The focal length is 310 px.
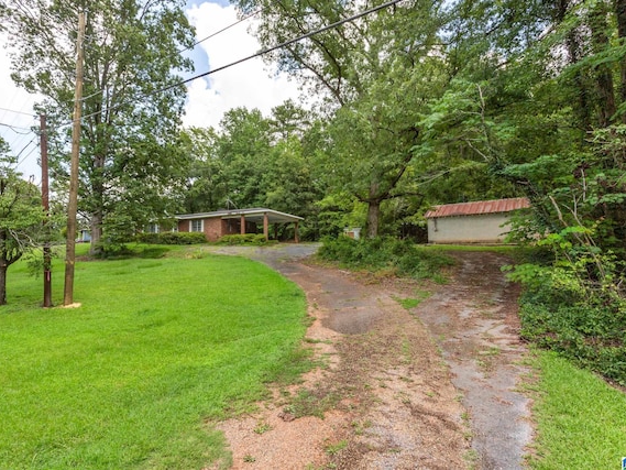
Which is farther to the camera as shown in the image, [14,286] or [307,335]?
[14,286]

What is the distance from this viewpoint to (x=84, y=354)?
413 centimetres

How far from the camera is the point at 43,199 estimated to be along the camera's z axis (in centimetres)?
688

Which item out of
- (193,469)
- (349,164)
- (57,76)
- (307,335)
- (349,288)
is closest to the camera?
(193,469)

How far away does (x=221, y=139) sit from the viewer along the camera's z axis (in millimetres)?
36651

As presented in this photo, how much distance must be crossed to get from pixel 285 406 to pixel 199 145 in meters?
35.5

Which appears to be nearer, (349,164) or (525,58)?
(525,58)

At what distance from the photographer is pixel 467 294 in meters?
7.64

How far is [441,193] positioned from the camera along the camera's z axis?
11.6 m

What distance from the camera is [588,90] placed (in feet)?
22.7

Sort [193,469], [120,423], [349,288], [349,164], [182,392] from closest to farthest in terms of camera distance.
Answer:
1. [193,469]
2. [120,423]
3. [182,392]
4. [349,288]
5. [349,164]

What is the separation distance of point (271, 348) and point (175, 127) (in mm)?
16309

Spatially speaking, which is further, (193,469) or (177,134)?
(177,134)

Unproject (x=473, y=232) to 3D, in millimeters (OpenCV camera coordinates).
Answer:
(10608, -133, 20636)

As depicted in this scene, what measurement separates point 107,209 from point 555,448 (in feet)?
59.2

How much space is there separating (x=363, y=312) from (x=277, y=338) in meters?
2.30

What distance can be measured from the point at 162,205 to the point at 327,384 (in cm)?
1584

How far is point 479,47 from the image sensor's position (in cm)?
781

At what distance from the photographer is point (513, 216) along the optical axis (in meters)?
6.93

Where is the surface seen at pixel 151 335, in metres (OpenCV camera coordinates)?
(-2.62, 1.63, 4.90)

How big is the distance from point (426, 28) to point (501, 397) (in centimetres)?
989

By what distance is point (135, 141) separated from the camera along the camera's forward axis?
15.2 metres

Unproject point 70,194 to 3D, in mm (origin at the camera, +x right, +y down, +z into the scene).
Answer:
(-5563, -931, 6882)
